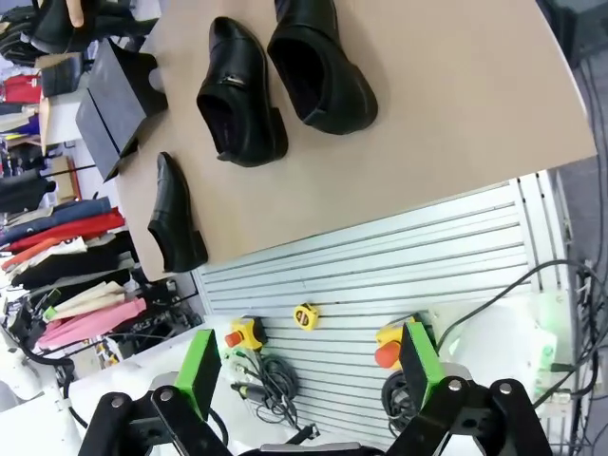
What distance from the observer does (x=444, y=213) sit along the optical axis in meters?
0.507

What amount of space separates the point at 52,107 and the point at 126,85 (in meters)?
3.162

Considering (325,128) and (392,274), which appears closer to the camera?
(325,128)

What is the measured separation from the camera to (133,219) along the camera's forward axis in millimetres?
1026

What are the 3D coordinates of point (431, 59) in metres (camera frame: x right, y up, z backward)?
(0.142, 0.192, -0.327)

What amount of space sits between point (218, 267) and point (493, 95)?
2.903ft

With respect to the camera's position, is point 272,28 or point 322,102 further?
point 272,28

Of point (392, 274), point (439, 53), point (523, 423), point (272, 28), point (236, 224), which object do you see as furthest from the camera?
point (236, 224)

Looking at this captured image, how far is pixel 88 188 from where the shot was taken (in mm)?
4953

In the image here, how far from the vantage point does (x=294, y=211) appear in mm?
532

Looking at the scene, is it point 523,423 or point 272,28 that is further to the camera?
point 272,28

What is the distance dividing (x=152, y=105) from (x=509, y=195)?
0.714 metres

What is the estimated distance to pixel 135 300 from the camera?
1.862 m

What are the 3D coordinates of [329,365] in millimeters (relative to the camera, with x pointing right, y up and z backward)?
(64, -318, -793)

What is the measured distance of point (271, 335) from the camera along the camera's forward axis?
918 mm

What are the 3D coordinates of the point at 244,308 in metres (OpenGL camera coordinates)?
(-0.167, -0.213, -0.967)

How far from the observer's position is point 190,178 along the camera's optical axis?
71.7cm

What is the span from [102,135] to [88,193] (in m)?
5.179

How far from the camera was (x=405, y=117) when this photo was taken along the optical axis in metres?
0.371

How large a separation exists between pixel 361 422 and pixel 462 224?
567 mm

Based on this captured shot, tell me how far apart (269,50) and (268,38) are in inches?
5.90

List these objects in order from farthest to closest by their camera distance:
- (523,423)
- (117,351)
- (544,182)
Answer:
(117,351) > (544,182) > (523,423)

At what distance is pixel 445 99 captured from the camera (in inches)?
13.07
